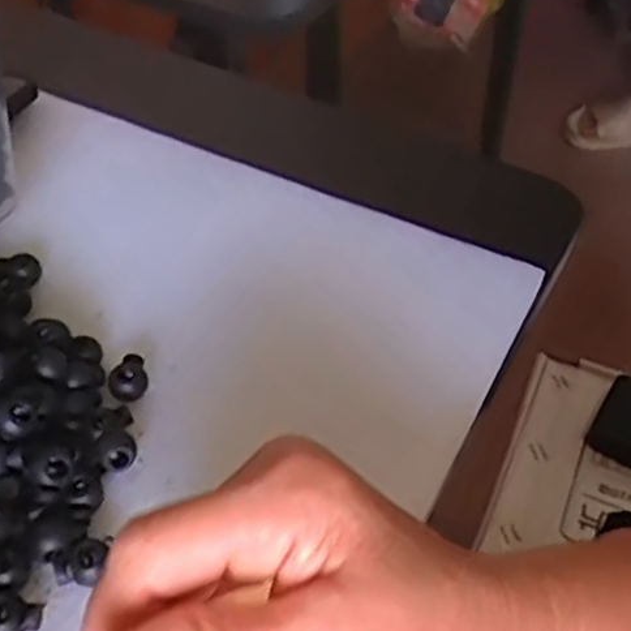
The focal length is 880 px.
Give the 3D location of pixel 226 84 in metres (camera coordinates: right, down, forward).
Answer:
(-0.056, -0.145, 0.552)

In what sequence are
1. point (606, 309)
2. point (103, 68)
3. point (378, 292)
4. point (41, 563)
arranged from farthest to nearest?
point (606, 309) > point (103, 68) > point (378, 292) > point (41, 563)

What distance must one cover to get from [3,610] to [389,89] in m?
1.123

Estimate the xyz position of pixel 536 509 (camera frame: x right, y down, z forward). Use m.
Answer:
(0.168, 0.147, 0.671)

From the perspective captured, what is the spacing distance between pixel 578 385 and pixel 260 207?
1.400ft

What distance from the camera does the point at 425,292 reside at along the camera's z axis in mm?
396

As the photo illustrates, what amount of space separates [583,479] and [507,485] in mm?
64

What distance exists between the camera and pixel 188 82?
21.95 inches

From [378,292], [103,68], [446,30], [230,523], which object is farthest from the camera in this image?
[446,30]

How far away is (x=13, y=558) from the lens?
312 millimetres

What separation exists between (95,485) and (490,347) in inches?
6.85

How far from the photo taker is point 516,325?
395 millimetres

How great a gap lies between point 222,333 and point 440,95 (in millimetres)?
979

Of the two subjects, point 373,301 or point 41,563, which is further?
point 373,301

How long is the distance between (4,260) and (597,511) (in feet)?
1.573

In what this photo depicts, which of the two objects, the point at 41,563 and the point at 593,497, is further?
the point at 593,497

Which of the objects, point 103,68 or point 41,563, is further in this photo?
point 103,68

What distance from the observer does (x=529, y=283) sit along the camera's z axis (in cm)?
41.1

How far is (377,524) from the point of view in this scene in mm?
229

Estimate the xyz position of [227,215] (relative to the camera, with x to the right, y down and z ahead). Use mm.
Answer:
(-42, -48, 424)

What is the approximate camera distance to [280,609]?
8.59 inches

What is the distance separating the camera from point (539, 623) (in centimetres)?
24.8

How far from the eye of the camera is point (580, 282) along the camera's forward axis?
162.9cm
